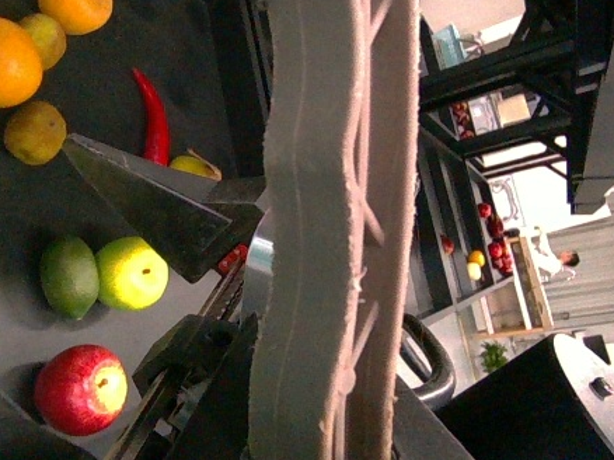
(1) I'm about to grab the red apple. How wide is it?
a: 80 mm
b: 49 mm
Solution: a
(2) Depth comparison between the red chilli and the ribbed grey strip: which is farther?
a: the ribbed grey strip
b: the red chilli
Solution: b
